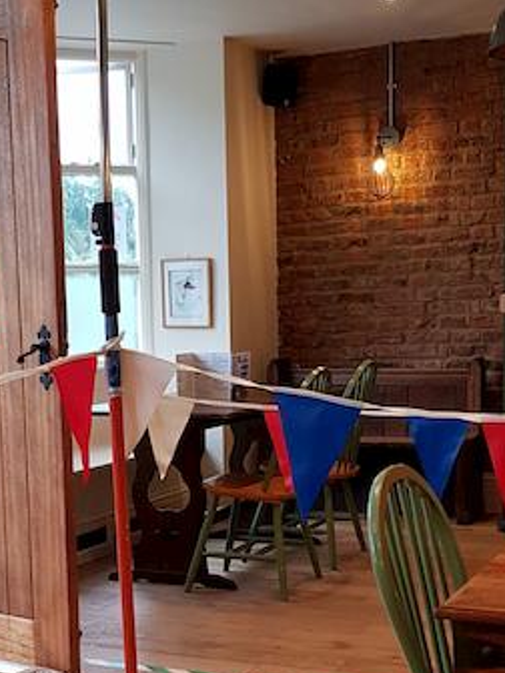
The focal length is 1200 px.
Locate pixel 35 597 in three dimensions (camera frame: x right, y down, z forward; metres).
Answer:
(-0.67, 0.81, 3.63)

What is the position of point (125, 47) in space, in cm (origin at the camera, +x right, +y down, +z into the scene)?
(-69, -154, 662)

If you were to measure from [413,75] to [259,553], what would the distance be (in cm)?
291

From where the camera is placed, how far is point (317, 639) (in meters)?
4.18

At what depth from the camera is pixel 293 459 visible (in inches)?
102

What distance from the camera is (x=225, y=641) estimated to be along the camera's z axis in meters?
4.17

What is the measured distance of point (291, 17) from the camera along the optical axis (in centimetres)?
617

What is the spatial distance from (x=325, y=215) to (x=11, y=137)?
11.6ft

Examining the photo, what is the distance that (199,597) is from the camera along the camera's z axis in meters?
4.81

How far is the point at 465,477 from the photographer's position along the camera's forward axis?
625cm

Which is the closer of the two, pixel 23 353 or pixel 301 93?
pixel 23 353

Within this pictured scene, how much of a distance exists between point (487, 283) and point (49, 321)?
3.63m

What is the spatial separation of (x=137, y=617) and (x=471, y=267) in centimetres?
304

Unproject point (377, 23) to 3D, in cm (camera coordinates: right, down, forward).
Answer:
(63, -157, 635)

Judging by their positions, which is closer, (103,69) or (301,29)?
(103,69)

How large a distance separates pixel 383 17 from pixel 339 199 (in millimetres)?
1088

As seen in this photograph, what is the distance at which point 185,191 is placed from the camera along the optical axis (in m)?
6.60

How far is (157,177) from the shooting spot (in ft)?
21.9

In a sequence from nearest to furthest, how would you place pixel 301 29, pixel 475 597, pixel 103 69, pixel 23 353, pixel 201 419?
pixel 475 597, pixel 103 69, pixel 23 353, pixel 201 419, pixel 301 29

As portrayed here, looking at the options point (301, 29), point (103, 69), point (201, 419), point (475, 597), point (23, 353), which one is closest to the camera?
point (475, 597)

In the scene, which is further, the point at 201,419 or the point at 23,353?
the point at 201,419

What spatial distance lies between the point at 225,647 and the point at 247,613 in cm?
45

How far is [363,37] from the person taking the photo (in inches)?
262
